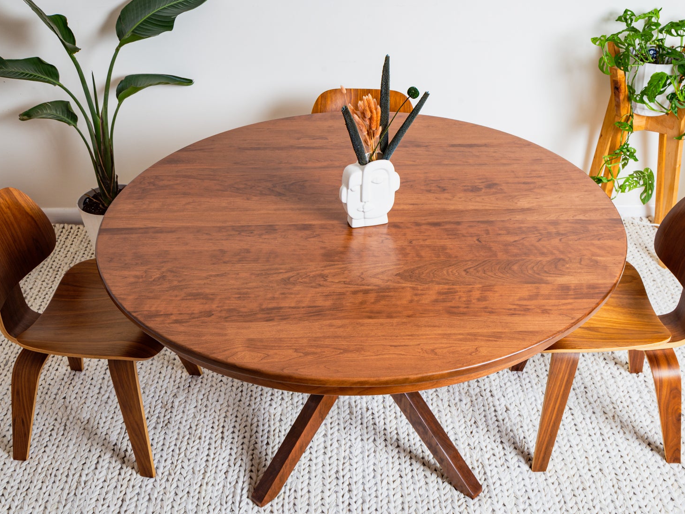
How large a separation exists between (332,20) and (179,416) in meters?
1.63

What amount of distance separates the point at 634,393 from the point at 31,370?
1.87 metres

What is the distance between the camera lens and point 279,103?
108 inches

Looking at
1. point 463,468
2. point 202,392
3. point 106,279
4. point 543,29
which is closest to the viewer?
point 106,279

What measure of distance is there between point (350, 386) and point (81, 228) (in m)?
2.26

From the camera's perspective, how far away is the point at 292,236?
5.13 ft

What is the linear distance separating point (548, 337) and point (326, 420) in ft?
3.30

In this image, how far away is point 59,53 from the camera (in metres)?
2.61

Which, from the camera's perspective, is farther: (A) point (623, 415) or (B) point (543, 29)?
(B) point (543, 29)

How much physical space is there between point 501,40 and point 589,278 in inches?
60.0

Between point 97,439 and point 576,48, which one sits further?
point 576,48

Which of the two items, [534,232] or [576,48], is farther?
[576,48]

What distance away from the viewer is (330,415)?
2.06 m

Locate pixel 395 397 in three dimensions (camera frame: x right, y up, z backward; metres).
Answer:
(0.15, -0.39, -1.73)

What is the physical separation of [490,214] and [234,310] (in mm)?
720

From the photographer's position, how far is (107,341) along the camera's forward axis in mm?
1683

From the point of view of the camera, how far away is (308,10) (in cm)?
252

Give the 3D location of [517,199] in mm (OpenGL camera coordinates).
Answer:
(475, 157, -1693)

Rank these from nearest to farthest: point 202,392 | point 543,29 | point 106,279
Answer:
point 106,279 < point 202,392 < point 543,29

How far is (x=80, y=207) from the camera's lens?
268cm

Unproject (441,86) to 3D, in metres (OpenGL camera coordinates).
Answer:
(0.43, 0.74, -2.69)

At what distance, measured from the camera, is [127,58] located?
2.62 meters

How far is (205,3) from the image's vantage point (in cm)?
250
